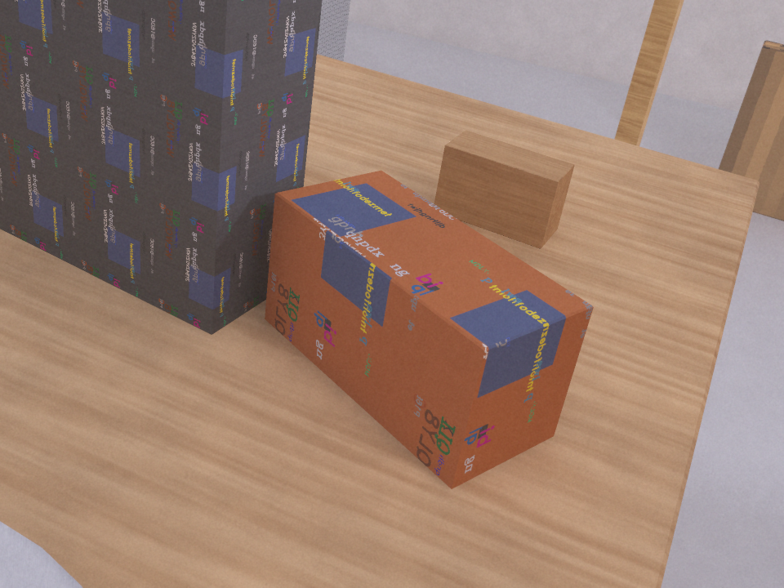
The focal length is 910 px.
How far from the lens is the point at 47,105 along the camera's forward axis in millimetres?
418

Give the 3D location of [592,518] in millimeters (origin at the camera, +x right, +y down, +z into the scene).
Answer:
(79, 88, 358)

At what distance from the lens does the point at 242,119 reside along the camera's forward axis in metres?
0.380

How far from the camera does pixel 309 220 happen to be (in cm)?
39.0

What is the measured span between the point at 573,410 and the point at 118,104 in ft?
0.799

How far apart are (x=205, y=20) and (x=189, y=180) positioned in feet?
0.232

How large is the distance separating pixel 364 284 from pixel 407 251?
0.023 metres

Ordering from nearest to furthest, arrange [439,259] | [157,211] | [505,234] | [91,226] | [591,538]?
[591,538] < [439,259] < [157,211] < [91,226] < [505,234]

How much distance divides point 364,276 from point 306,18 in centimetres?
11.7

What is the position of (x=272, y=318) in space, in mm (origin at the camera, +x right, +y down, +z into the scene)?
(-57, 11, 435)

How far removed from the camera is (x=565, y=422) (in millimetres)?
407

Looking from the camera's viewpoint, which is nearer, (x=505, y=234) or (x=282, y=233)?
(x=282, y=233)

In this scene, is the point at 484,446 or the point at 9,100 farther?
the point at 9,100

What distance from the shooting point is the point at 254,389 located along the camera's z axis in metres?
0.395

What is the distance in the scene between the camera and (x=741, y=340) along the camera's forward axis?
1819 millimetres

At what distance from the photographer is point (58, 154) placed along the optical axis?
1.405 ft

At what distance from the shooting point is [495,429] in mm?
359
